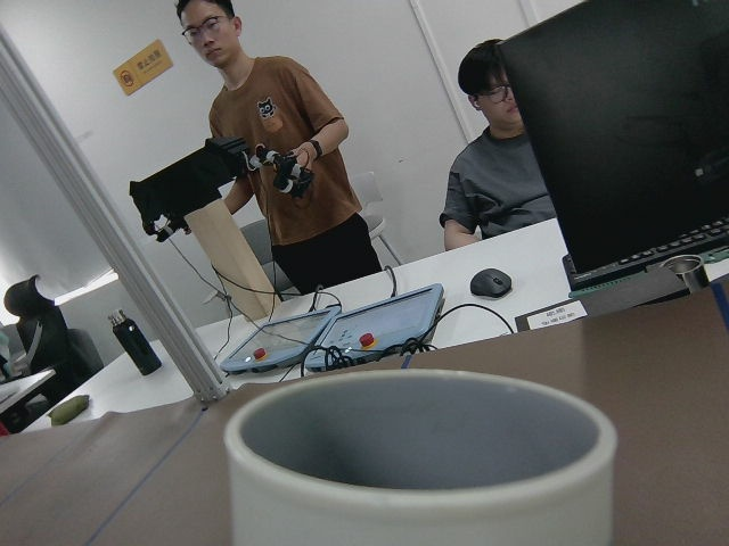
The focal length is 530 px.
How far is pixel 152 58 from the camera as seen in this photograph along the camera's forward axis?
2.876 m

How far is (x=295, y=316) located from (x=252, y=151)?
0.796 m

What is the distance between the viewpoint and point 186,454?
827 millimetres

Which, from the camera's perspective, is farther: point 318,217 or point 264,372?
point 318,217

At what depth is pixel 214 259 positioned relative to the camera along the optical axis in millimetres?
1661

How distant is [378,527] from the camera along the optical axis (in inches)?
3.55

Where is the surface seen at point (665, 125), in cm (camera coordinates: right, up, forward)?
(36.0, 17.5, 63.1)

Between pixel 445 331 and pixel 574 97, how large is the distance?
1.739 ft

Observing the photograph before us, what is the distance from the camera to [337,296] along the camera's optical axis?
1.528 metres

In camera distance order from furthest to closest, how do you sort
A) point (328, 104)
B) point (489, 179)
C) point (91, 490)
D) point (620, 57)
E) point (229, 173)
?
1. point (328, 104)
2. point (489, 179)
3. point (229, 173)
4. point (91, 490)
5. point (620, 57)

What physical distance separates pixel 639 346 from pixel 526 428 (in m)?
0.498

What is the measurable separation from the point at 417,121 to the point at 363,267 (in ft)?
3.051

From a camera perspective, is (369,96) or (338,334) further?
(369,96)

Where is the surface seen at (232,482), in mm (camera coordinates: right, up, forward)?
(-28, -44, 110)

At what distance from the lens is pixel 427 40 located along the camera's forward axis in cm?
238.0

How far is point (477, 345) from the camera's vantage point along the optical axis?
728mm

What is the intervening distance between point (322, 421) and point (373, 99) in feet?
8.473

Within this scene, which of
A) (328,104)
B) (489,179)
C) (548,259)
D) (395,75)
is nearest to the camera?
(548,259)

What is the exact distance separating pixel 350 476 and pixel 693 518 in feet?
1.125

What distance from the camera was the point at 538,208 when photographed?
4.966ft

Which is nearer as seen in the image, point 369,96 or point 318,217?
point 318,217

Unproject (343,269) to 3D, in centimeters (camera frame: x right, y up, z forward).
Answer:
(-8.5, 0.9, 198.9)

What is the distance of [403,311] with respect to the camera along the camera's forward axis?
3.745ft
